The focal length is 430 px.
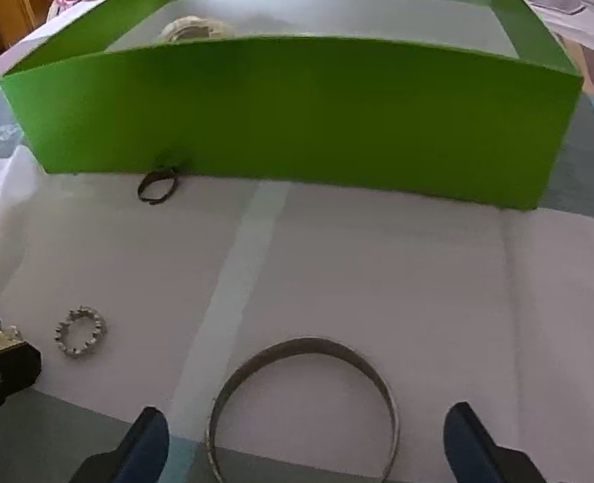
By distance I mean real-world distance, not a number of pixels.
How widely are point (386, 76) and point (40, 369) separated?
0.175 metres

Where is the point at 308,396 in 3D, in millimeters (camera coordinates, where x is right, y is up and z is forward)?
(4, -50, 133)

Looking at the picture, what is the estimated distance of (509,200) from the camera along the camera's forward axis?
178mm

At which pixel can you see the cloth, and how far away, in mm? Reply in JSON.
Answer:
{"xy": [558, 320], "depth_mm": 142}

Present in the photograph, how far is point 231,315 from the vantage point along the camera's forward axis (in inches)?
6.14

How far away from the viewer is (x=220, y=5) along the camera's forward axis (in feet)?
1.070

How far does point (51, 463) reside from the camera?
119 millimetres

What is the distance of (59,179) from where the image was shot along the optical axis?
0.745ft

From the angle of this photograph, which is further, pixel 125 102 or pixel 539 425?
pixel 125 102

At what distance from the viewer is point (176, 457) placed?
0.121 m

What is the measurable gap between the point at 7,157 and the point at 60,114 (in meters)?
0.113

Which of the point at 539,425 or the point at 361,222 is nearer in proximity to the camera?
the point at 539,425

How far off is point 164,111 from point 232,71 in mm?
41

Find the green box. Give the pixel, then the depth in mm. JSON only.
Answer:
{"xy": [295, 115], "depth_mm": 172}

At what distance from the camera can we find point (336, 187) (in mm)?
198

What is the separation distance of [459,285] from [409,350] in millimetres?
35

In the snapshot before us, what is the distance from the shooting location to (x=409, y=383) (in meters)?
0.133

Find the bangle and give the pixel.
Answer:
[303, 431]

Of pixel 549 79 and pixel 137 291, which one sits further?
pixel 137 291

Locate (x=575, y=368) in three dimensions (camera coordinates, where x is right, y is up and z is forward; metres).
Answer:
(0.103, -0.044, 0.128)
